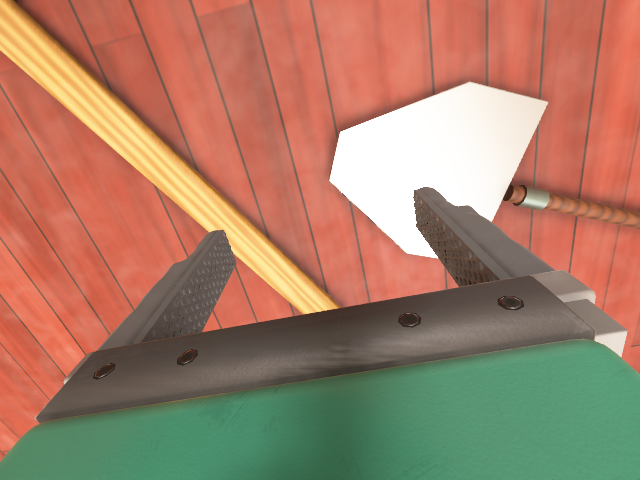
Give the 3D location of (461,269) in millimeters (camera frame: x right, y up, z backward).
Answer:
(54, -11, -121)

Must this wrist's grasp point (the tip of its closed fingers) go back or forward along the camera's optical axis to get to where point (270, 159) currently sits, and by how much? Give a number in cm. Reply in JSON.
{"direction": "forward", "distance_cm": 20.9}

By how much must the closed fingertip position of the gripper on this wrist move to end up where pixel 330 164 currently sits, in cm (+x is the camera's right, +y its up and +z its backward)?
(1.3, 8.9, -21.3)

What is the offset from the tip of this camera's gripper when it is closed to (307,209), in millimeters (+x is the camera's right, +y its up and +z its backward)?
(-17, 34, -238)

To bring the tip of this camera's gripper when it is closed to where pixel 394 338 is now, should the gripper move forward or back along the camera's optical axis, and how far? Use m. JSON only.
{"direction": "back", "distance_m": 0.122}

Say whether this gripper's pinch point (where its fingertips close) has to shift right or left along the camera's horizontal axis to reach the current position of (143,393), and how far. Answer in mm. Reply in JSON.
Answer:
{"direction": "left", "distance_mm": 36}

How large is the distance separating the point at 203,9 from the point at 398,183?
28.5 cm

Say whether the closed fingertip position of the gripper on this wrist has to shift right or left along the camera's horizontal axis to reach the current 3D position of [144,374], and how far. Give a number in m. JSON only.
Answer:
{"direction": "left", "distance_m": 0.039}

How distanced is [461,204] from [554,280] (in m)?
0.36

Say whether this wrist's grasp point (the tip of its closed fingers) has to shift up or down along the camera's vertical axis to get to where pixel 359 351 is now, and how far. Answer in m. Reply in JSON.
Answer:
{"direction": "down", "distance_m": 0.029}

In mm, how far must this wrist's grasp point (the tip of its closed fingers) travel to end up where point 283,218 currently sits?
249

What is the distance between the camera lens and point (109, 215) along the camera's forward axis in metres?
0.42

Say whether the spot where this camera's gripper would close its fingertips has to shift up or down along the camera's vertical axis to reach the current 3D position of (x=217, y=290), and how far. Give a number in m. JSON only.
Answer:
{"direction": "down", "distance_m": 0.032}

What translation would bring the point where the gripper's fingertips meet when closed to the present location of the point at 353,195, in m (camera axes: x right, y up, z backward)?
(0.042, 0.050, -0.213)

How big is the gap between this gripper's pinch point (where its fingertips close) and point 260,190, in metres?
0.25

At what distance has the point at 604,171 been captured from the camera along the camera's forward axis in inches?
16.02

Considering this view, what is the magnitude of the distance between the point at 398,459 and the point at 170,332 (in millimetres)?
99

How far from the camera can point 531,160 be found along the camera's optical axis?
0.40 meters

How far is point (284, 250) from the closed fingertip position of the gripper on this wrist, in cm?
27.0

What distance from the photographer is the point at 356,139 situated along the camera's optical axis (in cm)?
36.9
